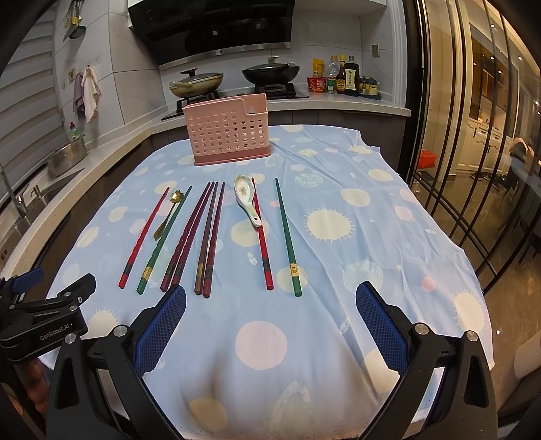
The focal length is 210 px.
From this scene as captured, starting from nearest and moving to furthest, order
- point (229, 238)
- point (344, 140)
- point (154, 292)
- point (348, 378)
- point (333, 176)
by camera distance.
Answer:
point (348, 378), point (154, 292), point (229, 238), point (333, 176), point (344, 140)

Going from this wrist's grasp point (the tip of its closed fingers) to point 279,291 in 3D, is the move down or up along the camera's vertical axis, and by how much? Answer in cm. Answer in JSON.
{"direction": "down", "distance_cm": 2.9}

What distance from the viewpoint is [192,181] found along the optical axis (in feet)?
1.320

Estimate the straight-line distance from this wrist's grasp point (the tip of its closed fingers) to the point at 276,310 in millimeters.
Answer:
78

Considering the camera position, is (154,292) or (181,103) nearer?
(154,292)

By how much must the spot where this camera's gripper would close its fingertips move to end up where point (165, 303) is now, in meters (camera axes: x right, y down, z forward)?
(-0.053, 0.000, -0.041)

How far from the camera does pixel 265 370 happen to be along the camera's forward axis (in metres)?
0.149

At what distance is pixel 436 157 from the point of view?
1135 mm

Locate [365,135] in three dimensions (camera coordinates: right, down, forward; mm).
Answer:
(475, -469, 915)

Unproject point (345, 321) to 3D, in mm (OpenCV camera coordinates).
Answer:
(70, 88, 176)

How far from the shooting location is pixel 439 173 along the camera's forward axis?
0.796m

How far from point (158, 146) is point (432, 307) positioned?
1.126 m

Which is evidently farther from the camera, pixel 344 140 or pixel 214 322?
pixel 344 140

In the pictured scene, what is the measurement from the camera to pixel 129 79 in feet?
2.328

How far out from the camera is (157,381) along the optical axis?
134 mm

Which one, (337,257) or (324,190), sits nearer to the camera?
(337,257)

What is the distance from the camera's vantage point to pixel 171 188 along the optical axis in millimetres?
392

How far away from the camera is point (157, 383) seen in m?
0.133

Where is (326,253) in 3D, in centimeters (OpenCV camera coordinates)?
(6.6, 3.0, 24.5)

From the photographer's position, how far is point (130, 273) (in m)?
0.234

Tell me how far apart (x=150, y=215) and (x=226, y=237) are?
16.5 cm

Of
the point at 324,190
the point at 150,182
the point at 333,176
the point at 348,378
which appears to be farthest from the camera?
the point at 150,182

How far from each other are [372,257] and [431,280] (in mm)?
84

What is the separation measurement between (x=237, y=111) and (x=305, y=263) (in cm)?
34.4

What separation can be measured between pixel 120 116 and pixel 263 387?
116.8 centimetres

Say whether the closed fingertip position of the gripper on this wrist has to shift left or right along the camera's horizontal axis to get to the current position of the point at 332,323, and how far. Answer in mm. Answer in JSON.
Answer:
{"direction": "right", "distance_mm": 56}

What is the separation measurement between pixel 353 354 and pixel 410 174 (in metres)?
1.196
